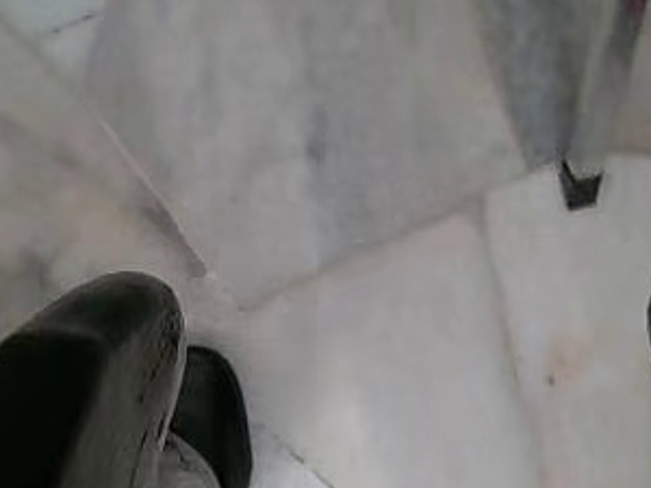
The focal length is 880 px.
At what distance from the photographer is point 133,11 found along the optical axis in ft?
2.047

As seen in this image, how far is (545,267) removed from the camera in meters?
0.628

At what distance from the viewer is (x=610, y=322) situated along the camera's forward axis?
63.1 centimetres

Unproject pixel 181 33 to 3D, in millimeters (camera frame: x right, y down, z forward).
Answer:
(-98, -143, 624)

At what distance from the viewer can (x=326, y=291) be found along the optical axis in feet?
2.040

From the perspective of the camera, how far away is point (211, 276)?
0.620m

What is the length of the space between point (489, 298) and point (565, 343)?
65mm

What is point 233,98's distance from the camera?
62.4 centimetres

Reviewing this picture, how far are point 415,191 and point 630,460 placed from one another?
25.1 centimetres

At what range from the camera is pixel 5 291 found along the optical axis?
615mm

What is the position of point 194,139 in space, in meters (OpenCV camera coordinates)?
(-0.089, -0.071, 0.623)

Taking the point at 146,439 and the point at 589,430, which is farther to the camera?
the point at 589,430

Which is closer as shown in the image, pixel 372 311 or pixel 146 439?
pixel 146 439

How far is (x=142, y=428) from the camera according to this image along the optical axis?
84 millimetres

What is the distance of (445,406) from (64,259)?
28.8cm

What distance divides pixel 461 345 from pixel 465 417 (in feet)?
0.169
